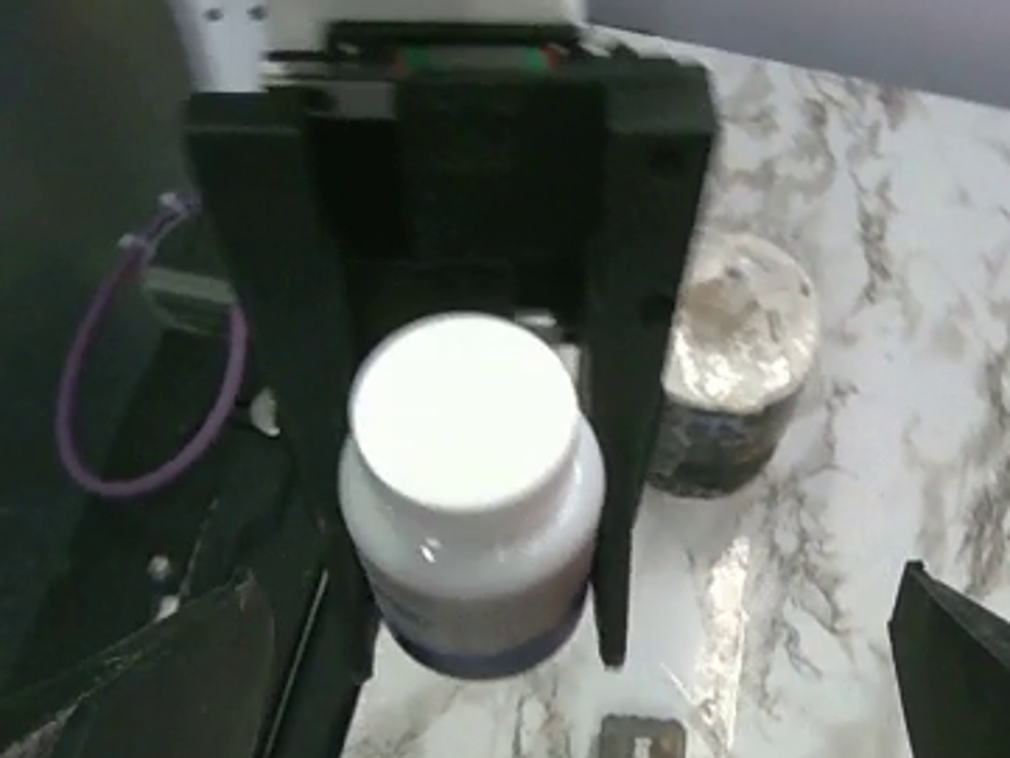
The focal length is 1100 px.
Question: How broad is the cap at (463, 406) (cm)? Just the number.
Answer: 3.8

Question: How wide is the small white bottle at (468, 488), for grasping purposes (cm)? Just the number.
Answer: 4.8

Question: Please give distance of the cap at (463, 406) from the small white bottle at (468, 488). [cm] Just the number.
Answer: 1.6

